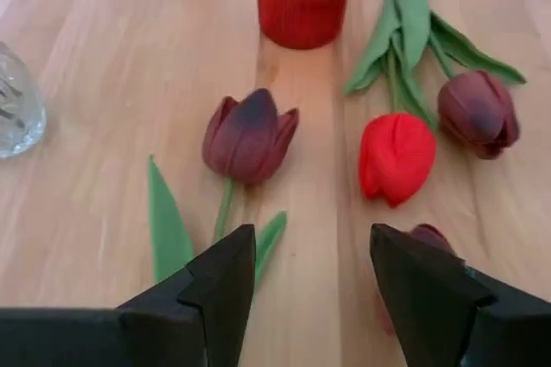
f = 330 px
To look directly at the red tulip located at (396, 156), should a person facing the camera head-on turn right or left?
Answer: left
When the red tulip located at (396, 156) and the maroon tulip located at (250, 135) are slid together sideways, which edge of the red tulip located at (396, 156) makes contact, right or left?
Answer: left
